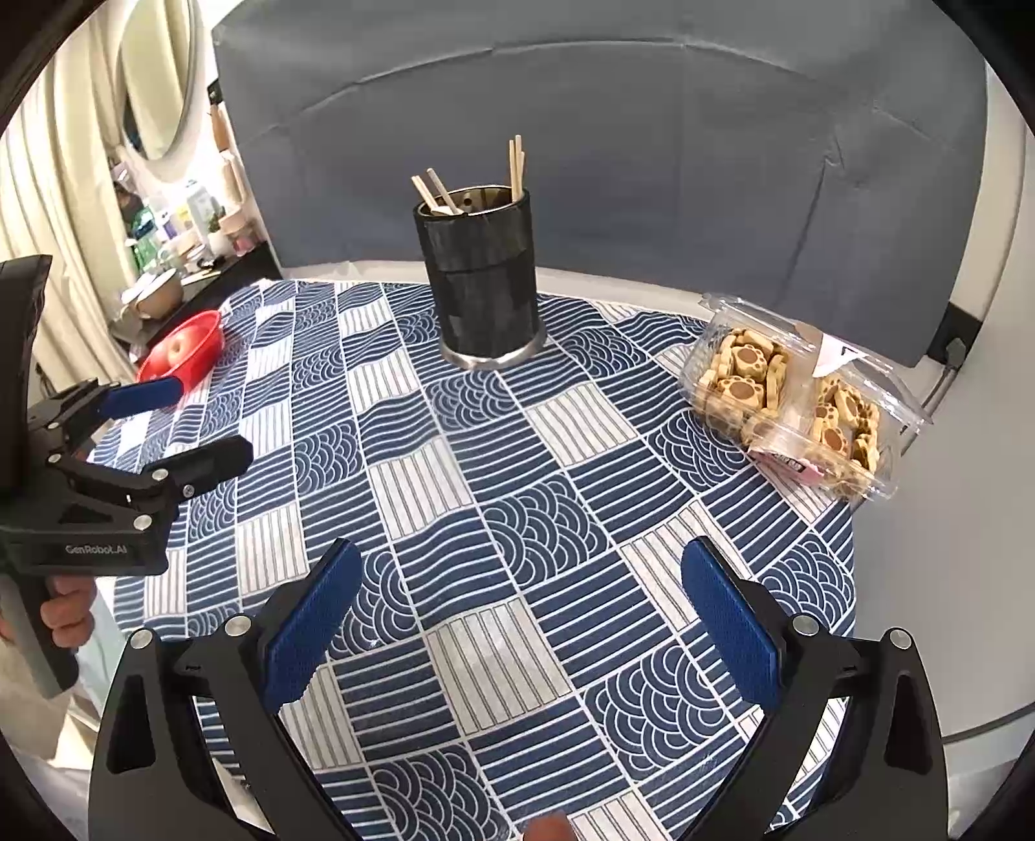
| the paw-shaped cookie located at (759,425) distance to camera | 0.277 m |
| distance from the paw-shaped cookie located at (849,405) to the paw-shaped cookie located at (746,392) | 0.127 m |
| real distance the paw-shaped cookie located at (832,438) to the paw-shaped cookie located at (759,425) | 0.079 m |
